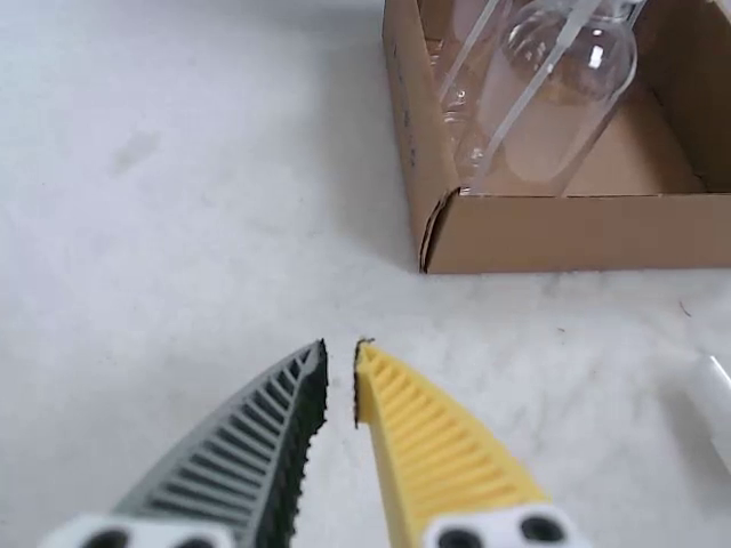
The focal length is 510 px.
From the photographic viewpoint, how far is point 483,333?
20.5 centimetres

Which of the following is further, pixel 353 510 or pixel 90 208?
pixel 90 208

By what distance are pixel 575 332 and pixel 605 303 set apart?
22 millimetres

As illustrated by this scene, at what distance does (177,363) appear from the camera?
188mm

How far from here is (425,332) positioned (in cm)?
20.4

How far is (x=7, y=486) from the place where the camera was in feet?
0.53

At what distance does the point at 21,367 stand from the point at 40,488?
0.04m

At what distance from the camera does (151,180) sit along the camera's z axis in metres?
0.24

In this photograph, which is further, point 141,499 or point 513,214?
point 513,214

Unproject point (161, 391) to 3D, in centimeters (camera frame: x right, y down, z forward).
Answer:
(-7.2, 4.1, 18.2)

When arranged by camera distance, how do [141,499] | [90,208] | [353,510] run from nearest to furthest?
[141,499]
[353,510]
[90,208]

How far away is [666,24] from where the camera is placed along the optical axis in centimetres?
27.4

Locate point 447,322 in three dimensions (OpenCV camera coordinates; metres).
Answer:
(0.032, 0.019, 0.207)

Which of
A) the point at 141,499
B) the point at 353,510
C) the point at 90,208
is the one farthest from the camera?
the point at 90,208

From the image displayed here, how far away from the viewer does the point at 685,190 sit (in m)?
0.26

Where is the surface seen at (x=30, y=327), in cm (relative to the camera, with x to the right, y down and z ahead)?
(-12.5, 1.9, 19.2)

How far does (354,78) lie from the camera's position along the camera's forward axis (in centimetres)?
29.3

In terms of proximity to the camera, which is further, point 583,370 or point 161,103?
point 161,103

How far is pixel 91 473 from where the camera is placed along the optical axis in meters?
0.17

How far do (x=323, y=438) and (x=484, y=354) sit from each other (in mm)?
70

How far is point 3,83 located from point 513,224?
0.878 ft

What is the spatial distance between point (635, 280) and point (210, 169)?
19.9cm

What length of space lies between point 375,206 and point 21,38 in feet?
0.75
